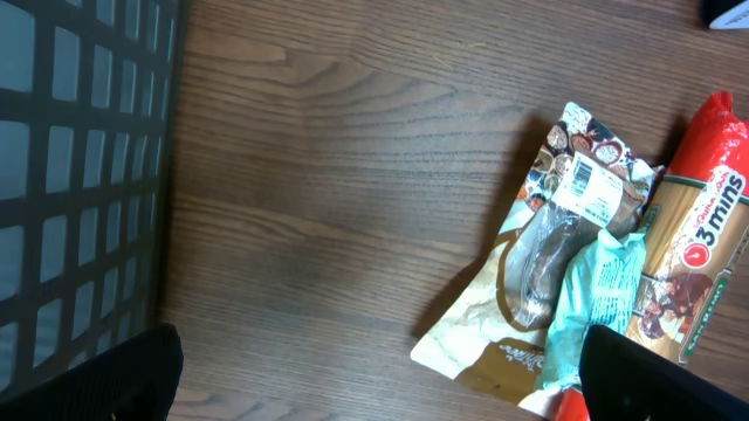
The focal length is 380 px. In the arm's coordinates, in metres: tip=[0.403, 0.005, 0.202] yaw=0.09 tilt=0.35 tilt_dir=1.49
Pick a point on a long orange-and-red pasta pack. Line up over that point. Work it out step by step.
Long orange-and-red pasta pack: pixel (702, 253)
Where the gripper would land: (359, 224)
Error right in the image ≈ 0.247 m
Error up in the image ≈ -0.014 m
Image right, in the arm's axes = (cos(yaw), sin(yaw)) = (cos(0.09), sin(0.09)) = (0.996, 0.090)
Image up, in the arm's axes = (-sin(yaw), cos(yaw)) = (-0.090, 0.996)
Move = error right * image right + error up * image up = 0.247 * (0.996, 0.090) + (-0.014) * (-0.090, 0.996) = (0.247, 0.008) m
Target = tip + move = (0.403, 0.005) + (0.247, 0.008) = (0.650, 0.013) m
Length of the move = sqrt(0.247^2 + 0.008^2) = 0.247 m
Lined up to begin with (within 0.02 m)? 0.247 >= 0.02, so no
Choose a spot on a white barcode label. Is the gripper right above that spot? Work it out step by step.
White barcode label: pixel (591, 186)
Where the gripper would land: (359, 224)
Error right in the image ≈ 0.164 m
Error up in the image ≈ 0.032 m
Image right, in the arm's axes = (cos(yaw), sin(yaw)) = (cos(0.09), sin(0.09)) = (0.996, 0.090)
Image up, in the arm's axes = (-sin(yaw), cos(yaw)) = (-0.090, 0.996)
Move = error right * image right + error up * image up = 0.164 * (0.996, 0.090) + 0.032 * (-0.090, 0.996) = (0.160, 0.047) m
Target = tip + move = (0.403, 0.005) + (0.160, 0.047) = (0.563, 0.052) m
Length of the move = sqrt(0.160^2 + 0.047^2) = 0.167 m
Lined up (within 0.02 m)? 0.167 >= 0.02, so no
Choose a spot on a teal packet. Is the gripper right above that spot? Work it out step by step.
Teal packet: pixel (599, 287)
Where the gripper would land: (359, 224)
Error right in the image ≈ 0.165 m
Error up in the image ≈ -0.036 m
Image right, in the arm's axes = (cos(yaw), sin(yaw)) = (cos(0.09), sin(0.09)) = (0.996, 0.090)
Image up, in the arm's axes = (-sin(yaw), cos(yaw)) = (-0.090, 0.996)
Move = error right * image right + error up * image up = 0.165 * (0.996, 0.090) + (-0.036) * (-0.090, 0.996) = (0.168, -0.021) m
Target = tip + move = (0.403, 0.005) + (0.168, -0.021) = (0.571, -0.016) m
Length of the move = sqrt(0.168^2 + (-0.021)^2) = 0.169 m
Lined up (within 0.02 m)? 0.169 >= 0.02, so no
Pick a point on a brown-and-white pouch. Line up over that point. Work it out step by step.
Brown-and-white pouch: pixel (514, 310)
Where the gripper would land: (359, 224)
Error right in the image ≈ 0.114 m
Error up in the image ≈ -0.059 m
Image right, in the arm's axes = (cos(yaw), sin(yaw)) = (cos(0.09), sin(0.09)) = (0.996, 0.090)
Image up, in the arm's axes = (-sin(yaw), cos(yaw)) = (-0.090, 0.996)
Move = error right * image right + error up * image up = 0.114 * (0.996, 0.090) + (-0.059) * (-0.090, 0.996) = (0.119, -0.049) m
Target = tip + move = (0.403, 0.005) + (0.119, -0.049) = (0.522, -0.044) m
Length of the move = sqrt(0.119^2 + (-0.049)^2) = 0.129 m
Lined up to begin with (within 0.02 m)? 0.129 >= 0.02, so no
